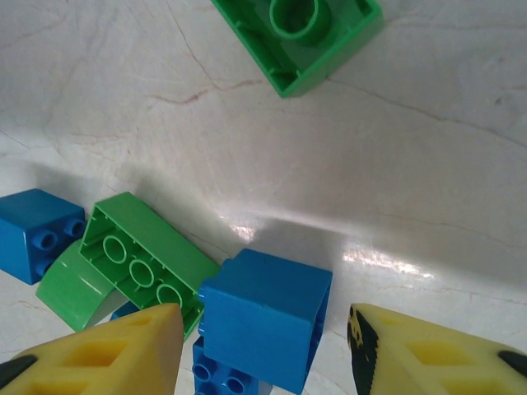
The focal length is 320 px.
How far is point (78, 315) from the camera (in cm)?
15.1
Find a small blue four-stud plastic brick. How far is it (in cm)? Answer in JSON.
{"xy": [41, 224], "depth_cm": 15.1}
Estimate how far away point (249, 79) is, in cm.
11.6
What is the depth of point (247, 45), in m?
0.088
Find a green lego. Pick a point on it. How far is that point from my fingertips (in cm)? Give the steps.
Where the fingertips would meet: at (264, 320), depth ≈ 9.3 cm
Green lego: at (137, 251), depth ≈ 14.1 cm
Ahead = object depth - fingertip depth = 14.1 - 9.3 = 4.8 cm
Right of the fingertips ≈ -5.5 cm
Down from the fingertips ≈ -1.2 cm
Straight-line distance = sqrt(ahead^2 + right^2 + down^2) = sqrt(4.8^2 + (-5.5)^2 + (-1.2)^2) = 7.4 cm
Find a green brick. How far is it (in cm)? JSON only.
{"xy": [74, 290], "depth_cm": 15.1}
